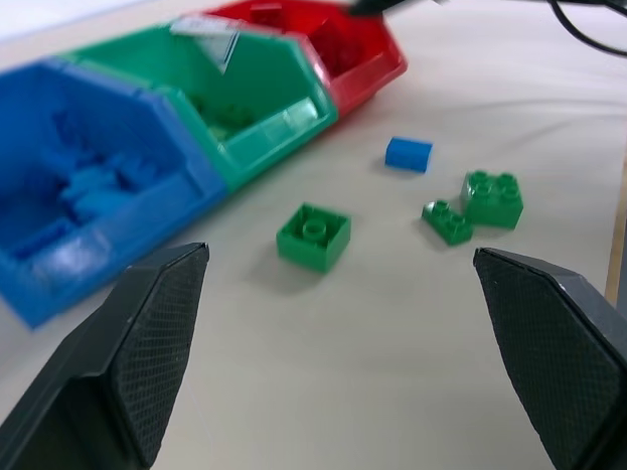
The distance between the camera and the point at (349, 145) comes out to 32.2 centimetres.
The point at (309, 319) appears at a camera distance of 19.9 centimetres.
From the camera, the point at (38, 87) is more distant than the point at (585, 355) by 20.1 centimetres.
A straight line from the point at (268, 129) to the point at (38, 87) would be 15.9 centimetres long.
A straight line from the point at (194, 198) to the point at (290, 122) would be 9.3 centimetres long.
